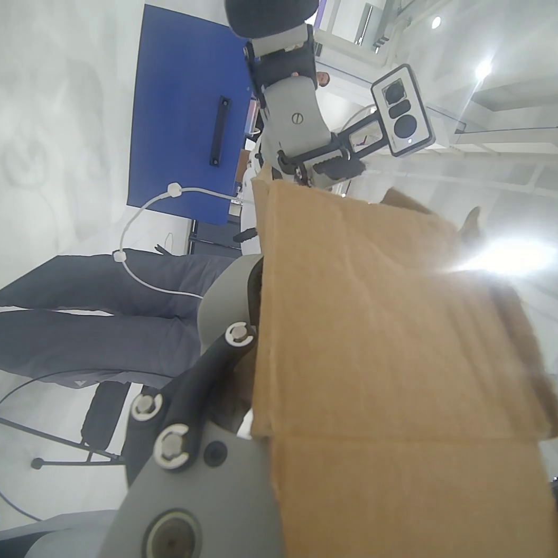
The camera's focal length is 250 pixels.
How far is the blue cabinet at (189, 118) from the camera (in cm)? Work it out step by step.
Real span: about 32.9 cm
Edge pixels: (183, 186), (200, 18)
Span in pixels = sqrt((200 - 183)^2 + (186 - 18)^2) = 169 px
Depth = focal length * real span / span in pixels = 250 * 32.9 / 169 = 48.7 cm
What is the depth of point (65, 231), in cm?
31.0
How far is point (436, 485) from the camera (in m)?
0.05
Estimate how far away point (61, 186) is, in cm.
28.6
